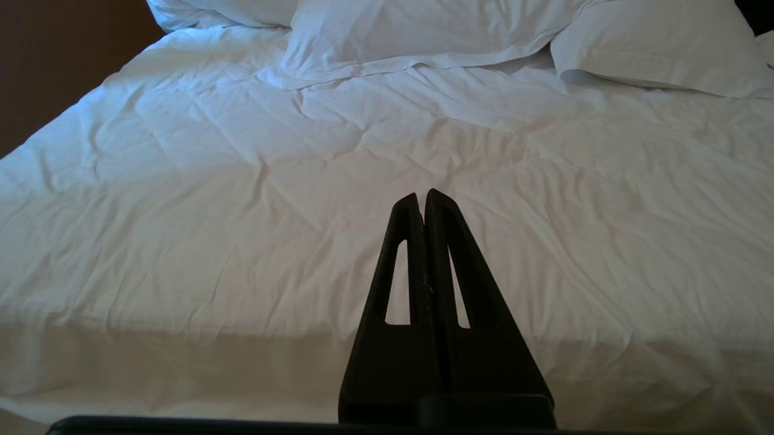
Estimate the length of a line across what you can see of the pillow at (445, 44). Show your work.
Physical size ~ 61.0 cm
Opposite edges: (288, 44), (545, 44)
Apparent size = 545 - 288 = 257 px
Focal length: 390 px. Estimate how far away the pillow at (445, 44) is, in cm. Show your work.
Depth = focal length * physical size / apparent size = 390 * 61.0 / 257 = 92.6 cm
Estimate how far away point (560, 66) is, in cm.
83.9
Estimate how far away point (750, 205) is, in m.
0.56
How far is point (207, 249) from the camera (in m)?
0.55
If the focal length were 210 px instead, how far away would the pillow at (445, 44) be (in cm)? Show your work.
Depth = focal length * physical size / apparent size = 210 * 61.0 / 257 = 49.8 cm
